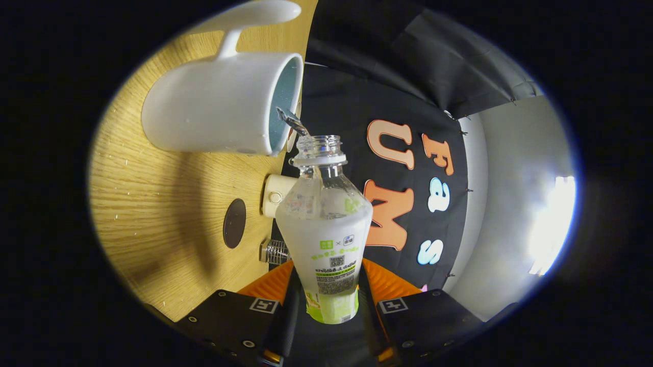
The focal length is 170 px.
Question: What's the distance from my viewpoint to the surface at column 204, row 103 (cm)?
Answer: 3.9

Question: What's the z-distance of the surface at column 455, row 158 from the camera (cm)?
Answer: 101.6

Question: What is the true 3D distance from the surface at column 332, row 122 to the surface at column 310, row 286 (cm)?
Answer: 80.3

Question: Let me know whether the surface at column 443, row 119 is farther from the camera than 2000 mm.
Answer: no

